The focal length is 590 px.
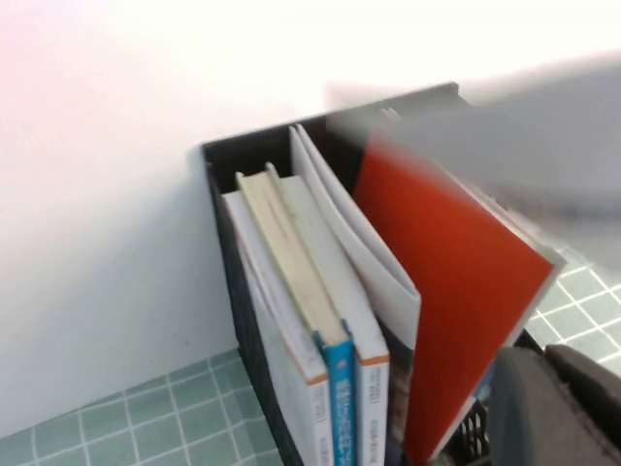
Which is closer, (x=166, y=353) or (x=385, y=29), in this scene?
(x=385, y=29)

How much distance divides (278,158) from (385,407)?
23.7 cm

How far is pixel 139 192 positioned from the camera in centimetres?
50.5

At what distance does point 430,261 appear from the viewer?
505 mm

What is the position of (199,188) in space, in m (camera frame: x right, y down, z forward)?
(-0.101, -0.045, 0.530)

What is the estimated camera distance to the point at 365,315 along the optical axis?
380 millimetres

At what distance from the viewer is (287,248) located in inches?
16.78

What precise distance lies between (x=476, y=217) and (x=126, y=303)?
0.346m

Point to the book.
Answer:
(524,136)

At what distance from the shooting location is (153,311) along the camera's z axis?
608 mm

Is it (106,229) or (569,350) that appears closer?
(569,350)

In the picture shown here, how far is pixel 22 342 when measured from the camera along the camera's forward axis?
0.559 meters

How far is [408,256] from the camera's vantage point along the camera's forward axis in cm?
53.5

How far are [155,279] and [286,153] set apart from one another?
18.2cm

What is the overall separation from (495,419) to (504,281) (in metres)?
0.338

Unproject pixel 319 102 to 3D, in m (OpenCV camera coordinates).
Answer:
(0.007, -0.122, 0.526)

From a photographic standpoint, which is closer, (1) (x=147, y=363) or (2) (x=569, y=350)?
(2) (x=569, y=350)

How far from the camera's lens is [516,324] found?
1.416ft
